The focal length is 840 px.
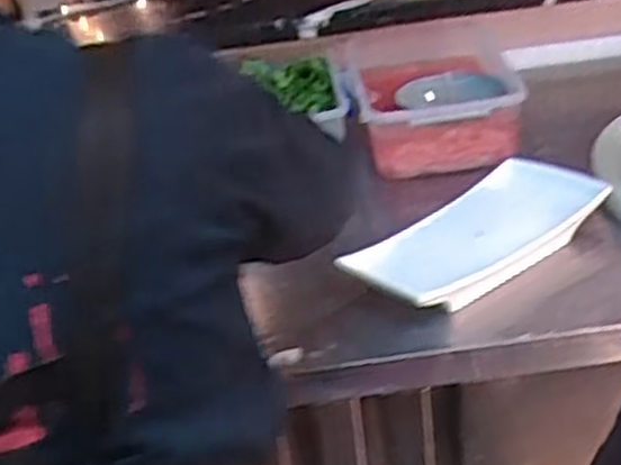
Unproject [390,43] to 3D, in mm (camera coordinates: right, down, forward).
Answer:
(142, -332, 1482)

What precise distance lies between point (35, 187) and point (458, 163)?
87.9cm

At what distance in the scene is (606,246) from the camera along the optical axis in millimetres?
1046

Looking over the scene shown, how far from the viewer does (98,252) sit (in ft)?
1.636

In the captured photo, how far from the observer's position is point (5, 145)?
49.4 cm

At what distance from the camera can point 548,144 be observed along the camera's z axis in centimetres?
130.2

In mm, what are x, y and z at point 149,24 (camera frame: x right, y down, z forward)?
(-329, -426, 1740)

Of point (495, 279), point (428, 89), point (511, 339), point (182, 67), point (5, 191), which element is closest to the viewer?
point (5, 191)

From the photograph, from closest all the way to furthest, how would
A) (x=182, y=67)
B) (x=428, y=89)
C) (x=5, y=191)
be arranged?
(x=5, y=191) < (x=182, y=67) < (x=428, y=89)

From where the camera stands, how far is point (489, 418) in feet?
3.175

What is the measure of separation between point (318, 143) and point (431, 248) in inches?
11.95

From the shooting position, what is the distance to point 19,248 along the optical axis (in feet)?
1.597

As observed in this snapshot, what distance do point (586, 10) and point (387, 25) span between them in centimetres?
36.7

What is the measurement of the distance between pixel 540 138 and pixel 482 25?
1.256 ft

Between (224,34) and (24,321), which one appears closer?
(24,321)

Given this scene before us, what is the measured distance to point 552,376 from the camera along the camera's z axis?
0.947m

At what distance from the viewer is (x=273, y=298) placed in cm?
100.9

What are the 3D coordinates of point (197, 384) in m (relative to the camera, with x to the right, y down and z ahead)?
(-0.075, 0.102, 0.557)

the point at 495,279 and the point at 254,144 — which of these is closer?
the point at 254,144

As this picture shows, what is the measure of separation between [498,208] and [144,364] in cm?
67.0

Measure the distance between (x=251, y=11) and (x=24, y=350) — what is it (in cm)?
108.6

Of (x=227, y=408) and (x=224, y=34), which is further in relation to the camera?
(x=224, y=34)

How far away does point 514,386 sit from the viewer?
0.944 m
